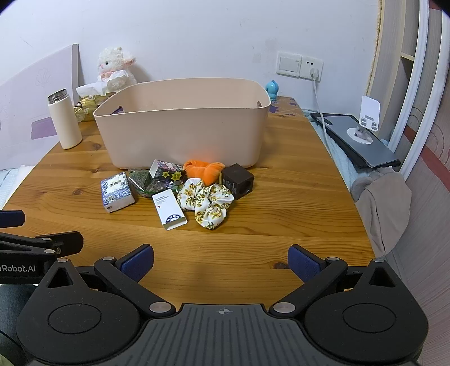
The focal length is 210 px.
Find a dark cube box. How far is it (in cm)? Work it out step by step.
Position in the image: (238, 179)
Opposite edges: (227, 167), (248, 192)
Apparent size = √((248 − 227)² + (192 − 167)²) = 33 px
Real size ≈ 5.1 cm
Depth = focal length × real size / apparent size = 210 × 5.1 / 33 = 32.5 cm
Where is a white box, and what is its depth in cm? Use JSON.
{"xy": [172, 218], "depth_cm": 27.2}
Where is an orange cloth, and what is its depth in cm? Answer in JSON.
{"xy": [204, 171], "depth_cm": 31.9}
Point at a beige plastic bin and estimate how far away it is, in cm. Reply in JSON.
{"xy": [210, 120], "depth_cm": 28.4}
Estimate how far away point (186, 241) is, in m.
0.264
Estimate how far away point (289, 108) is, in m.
0.616
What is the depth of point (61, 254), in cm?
12.1
